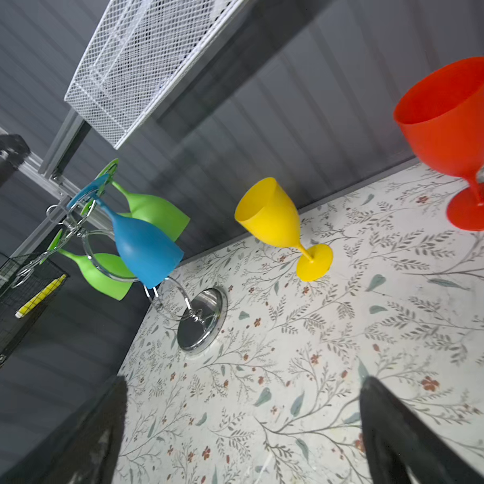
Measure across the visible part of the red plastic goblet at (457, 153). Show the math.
Physical span ≈ 18.4 cm
Opposite edges: (439, 69), (474, 230)
Apparent span = √((474 - 439)² + (230 - 69)²) = 165 px
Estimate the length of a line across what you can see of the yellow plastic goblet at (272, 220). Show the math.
Physical span ≈ 18.6 cm
Opposite edges: (248, 190), (318, 278)
Apparent span = √((318 - 248)² + (278 - 190)²) = 112 px
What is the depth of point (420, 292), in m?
0.336
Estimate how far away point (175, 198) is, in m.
0.755
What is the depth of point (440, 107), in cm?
30.4
